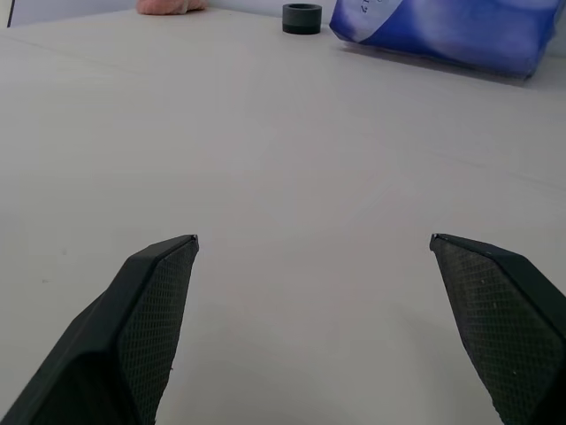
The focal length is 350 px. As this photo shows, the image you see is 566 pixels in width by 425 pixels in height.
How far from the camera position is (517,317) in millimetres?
67

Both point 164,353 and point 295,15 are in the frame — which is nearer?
point 164,353

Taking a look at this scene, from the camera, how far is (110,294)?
0.07 metres

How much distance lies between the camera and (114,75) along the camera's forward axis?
0.36m

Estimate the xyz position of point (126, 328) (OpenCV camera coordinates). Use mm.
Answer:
(-26, 20, 60)

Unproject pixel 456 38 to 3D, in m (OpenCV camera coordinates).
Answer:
(0.188, -0.184, 0.366)

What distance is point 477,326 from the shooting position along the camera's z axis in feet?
0.26

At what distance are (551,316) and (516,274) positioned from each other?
1.0cm

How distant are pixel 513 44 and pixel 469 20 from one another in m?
0.05

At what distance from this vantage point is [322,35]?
0.52 metres

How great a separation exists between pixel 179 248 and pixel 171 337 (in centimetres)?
2.1

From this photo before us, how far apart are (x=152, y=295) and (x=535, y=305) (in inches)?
2.87

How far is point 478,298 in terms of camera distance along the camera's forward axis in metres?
0.08

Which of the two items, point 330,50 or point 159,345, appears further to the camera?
point 330,50

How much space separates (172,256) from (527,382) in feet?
0.25

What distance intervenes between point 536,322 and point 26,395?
0.09 meters

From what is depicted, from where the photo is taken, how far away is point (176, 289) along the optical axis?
0.09 meters

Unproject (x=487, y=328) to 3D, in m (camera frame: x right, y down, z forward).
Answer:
(0.046, 0.025, 0.076)

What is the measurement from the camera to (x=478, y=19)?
0.35 metres

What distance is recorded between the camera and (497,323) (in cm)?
7.2

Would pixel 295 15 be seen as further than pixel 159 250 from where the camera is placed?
Yes
